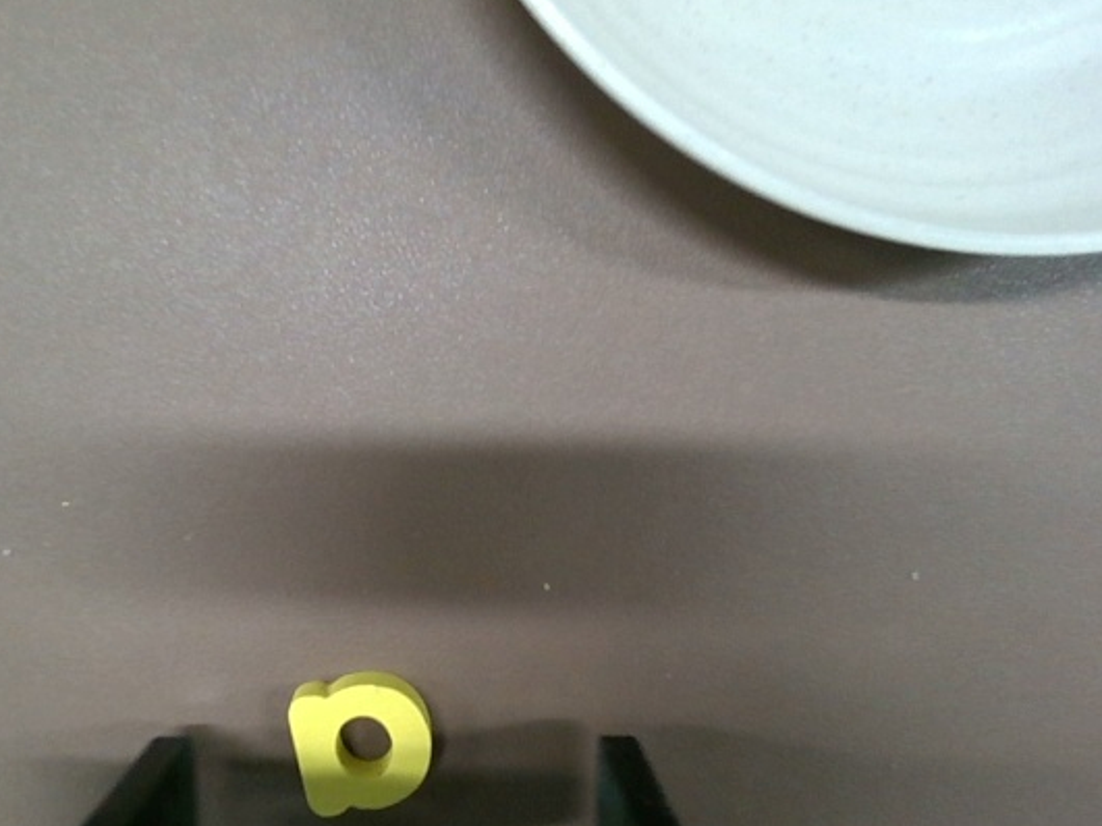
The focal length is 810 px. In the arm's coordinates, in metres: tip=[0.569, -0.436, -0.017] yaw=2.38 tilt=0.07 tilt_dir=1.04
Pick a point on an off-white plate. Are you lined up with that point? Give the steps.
Off-white plate: at (856, 77)
Spot straight below the gripper: (395, 763)
Error right in the picture ≈ 0.084 m
Error up in the picture ≈ 0.129 m
Picture right, in the arm's axes = (cos(yaw), sin(yaw)) = (cos(2.38), sin(2.38)) = (-0.724, 0.690)
Picture up, in the arm's axes = (-sin(yaw), cos(yaw)) = (-0.690, -0.724)
Move = error right * picture right + error up * picture up = 0.084 * (-0.724, 0.690) + 0.129 * (-0.690, -0.724) = (-0.150, -0.035) m
New position = tip + move = (0.569, -0.436) + (-0.150, -0.035) = (0.419, -0.471) m
Length of the move = sqrt((-0.150)^2 + (-0.035)^2) = 0.154 m
Lined up (within 0.02 m)? 0.154 >= 0.02, so no
